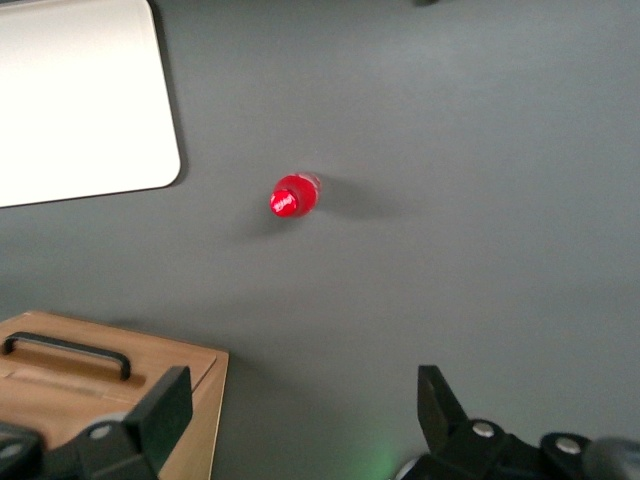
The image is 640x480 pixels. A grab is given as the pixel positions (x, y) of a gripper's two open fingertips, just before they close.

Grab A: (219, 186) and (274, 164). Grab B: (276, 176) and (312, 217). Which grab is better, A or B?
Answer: B

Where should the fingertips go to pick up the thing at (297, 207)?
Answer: [[280, 176], [309, 219]]

